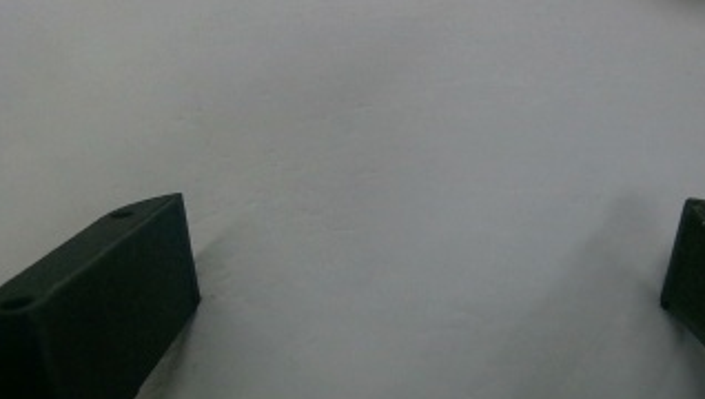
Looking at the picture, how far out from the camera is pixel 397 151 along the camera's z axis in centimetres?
11.1

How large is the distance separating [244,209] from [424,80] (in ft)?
0.18

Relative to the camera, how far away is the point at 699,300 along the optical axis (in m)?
0.07

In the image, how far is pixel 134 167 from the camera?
114mm

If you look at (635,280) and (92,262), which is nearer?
(92,262)

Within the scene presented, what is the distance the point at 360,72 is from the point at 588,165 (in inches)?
2.35

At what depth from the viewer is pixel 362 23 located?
13.0 centimetres

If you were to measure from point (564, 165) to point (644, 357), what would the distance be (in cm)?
4.5

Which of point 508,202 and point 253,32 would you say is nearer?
point 508,202

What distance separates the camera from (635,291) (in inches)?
3.65

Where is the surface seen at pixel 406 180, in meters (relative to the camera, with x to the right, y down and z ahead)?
(0.012, -0.004, 0.108)

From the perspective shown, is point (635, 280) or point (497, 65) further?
point (497, 65)

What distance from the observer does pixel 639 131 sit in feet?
0.36

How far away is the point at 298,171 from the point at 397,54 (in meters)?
0.04

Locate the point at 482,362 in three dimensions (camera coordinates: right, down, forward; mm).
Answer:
(25, 31, 88)

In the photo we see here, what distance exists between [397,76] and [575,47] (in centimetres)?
4.8

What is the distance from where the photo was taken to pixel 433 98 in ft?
0.39

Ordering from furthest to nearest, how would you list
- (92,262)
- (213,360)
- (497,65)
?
1. (497,65)
2. (213,360)
3. (92,262)

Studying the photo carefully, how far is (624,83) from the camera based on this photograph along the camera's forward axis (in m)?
0.12

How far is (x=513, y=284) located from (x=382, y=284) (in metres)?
0.03

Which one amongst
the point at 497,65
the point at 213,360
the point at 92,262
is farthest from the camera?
the point at 497,65

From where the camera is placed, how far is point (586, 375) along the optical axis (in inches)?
3.38

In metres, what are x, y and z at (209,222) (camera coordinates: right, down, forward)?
(-0.030, 0.005, 0.106)
